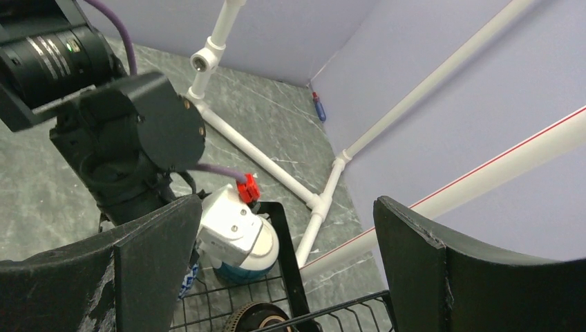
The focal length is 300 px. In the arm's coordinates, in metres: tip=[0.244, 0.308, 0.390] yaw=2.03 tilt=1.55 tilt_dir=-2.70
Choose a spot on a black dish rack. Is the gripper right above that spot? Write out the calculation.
Black dish rack: pixel (214, 299)
Where the gripper would land: (142, 329)
Offset right in the picture ≈ 0.091 m
Offset up in the picture ≈ 0.052 m
Picture right, in the arm's axes = (cos(yaw), sin(yaw)) = (cos(2.03), sin(2.03)) = (-0.443, 0.896)
Picture up, in the arm's axes = (-sin(yaw), cos(yaw)) = (-0.896, -0.443)
Move = offset right × picture right + offset up × picture up = 0.091 × (-0.443, 0.896) + 0.052 × (-0.896, -0.443) = (-0.087, 0.058) m
Goal = tip + move = (0.244, 0.308) + (-0.087, 0.058) = (0.157, 0.366) m
Length of the move = √((-0.087)² + 0.058²) = 0.105 m
Lined up (within 0.02 m)? 0.105 ≥ 0.02, so no
